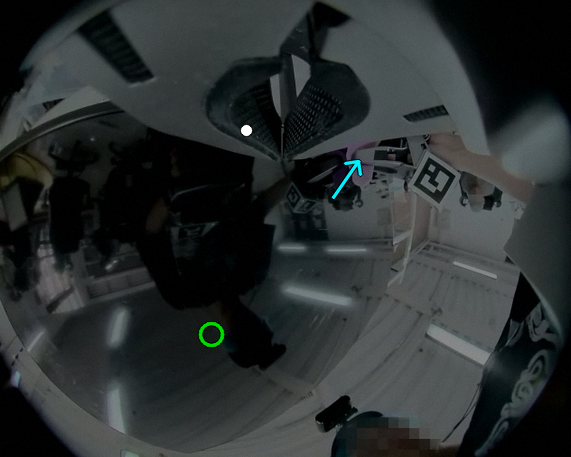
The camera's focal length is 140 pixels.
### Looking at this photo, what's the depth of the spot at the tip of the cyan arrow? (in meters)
0.241

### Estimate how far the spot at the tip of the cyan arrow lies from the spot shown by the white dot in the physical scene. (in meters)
0.263

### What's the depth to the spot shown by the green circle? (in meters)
1.677

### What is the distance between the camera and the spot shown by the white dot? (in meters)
0.055

